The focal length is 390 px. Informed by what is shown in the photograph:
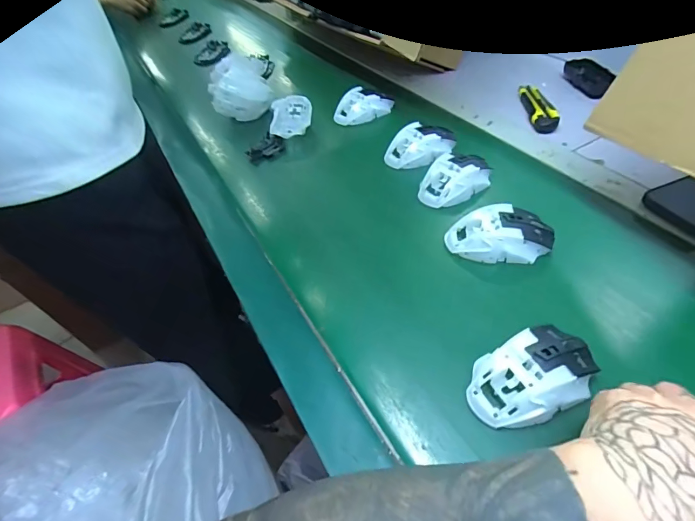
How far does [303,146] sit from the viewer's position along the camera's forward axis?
652mm

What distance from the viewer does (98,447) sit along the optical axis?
0.582 metres

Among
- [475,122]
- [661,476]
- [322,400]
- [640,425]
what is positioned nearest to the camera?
[661,476]

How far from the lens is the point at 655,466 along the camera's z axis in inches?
7.76

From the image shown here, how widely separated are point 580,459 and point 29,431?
0.763 metres

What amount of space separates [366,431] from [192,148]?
56.0 cm

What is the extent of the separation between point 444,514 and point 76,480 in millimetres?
619

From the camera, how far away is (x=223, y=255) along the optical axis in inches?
18.91

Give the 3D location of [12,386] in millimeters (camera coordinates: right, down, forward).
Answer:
(-641, 241, 743)

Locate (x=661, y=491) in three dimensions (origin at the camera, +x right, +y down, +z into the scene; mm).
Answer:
(153, 112, 189)

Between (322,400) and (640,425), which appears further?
(322,400)

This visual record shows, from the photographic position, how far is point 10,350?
0.744 meters

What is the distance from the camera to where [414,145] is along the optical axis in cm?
57.1

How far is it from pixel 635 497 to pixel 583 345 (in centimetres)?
17.8

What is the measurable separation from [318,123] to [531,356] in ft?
1.679

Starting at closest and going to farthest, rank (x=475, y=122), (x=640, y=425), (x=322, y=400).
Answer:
(x=640, y=425)
(x=322, y=400)
(x=475, y=122)

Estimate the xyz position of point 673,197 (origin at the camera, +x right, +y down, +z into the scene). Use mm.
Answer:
(377, -73, 449)

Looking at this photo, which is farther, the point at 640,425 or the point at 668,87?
the point at 668,87

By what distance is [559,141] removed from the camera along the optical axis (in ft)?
1.921

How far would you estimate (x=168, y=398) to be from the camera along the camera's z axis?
558 mm

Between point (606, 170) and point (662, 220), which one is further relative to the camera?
point (606, 170)

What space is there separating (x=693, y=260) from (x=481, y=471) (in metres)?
0.396

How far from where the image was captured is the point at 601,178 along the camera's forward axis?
1.693ft
